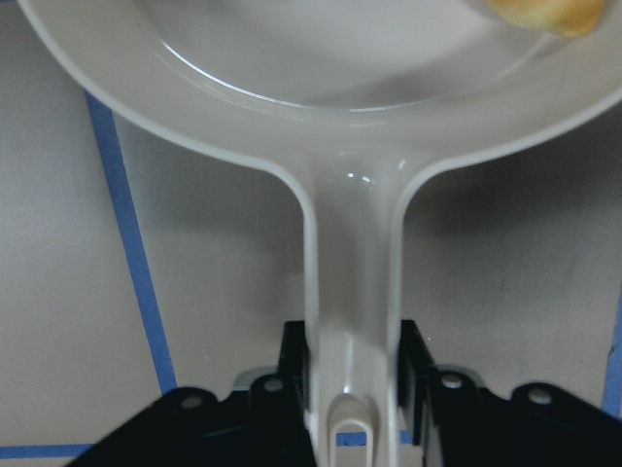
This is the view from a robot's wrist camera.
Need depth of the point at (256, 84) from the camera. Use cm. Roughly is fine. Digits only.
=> 19
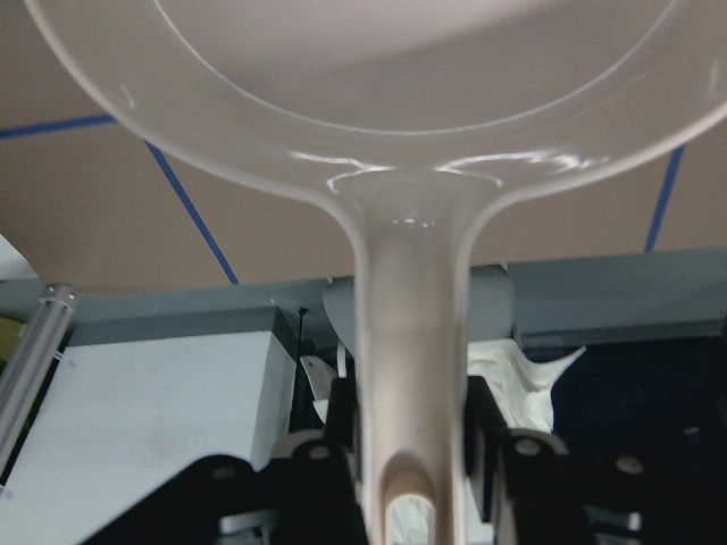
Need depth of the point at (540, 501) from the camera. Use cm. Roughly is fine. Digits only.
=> 8
